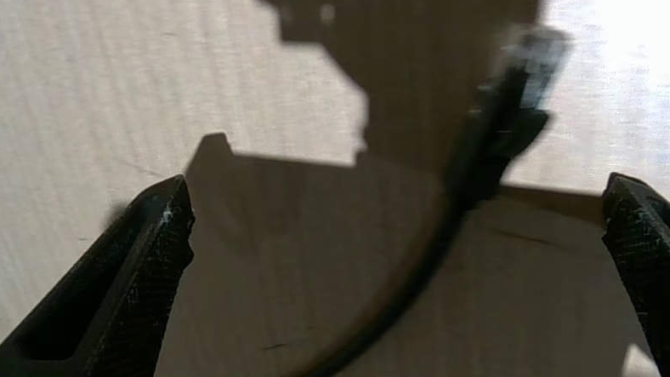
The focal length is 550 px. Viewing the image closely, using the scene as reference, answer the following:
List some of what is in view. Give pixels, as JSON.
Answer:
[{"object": "ethernet cable", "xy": [495, 145]}]

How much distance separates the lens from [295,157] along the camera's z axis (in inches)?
5.89

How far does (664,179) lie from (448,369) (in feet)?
0.252

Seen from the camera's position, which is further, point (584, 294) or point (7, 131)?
point (7, 131)

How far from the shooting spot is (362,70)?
134 mm

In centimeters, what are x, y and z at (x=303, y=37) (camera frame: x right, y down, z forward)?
(-0.7, -3.6, 13.6)

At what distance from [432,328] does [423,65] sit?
0.237ft

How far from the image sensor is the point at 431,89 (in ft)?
0.424

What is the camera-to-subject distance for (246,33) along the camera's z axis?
0.142 meters

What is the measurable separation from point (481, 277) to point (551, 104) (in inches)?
1.88

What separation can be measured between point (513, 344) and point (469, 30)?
0.082m

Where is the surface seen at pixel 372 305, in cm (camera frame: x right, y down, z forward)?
(1.1, 3.4, 15.8)

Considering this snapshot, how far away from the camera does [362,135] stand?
140 millimetres

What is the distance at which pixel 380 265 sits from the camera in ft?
0.499

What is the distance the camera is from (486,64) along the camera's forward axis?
0.402ft

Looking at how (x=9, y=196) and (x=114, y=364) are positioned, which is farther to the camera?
(x=9, y=196)

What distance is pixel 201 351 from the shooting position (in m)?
0.194

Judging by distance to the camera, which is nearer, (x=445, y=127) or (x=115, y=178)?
(x=445, y=127)
